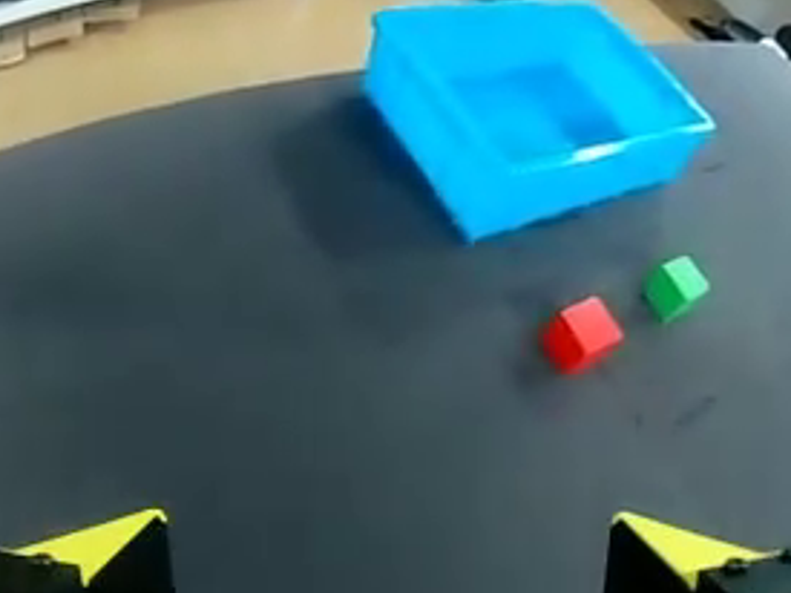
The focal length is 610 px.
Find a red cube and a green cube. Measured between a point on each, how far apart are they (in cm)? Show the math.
Red cube: pixel (579, 332), depth ≈ 32.7 cm
Green cube: pixel (677, 286), depth ≈ 36.5 cm
Gap across the image ≈ 8.6 cm
Depth gap = 36.5 − 32.7 = 3.8 cm
Distance = √(gap across the image² + depth gap²) = √(8.6² + 3.8²) = 9.4 cm
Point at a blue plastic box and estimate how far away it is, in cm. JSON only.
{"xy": [527, 107], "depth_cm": 47.0}
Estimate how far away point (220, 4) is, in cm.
168.6
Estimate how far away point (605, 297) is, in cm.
38.1
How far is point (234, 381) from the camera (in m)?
0.299
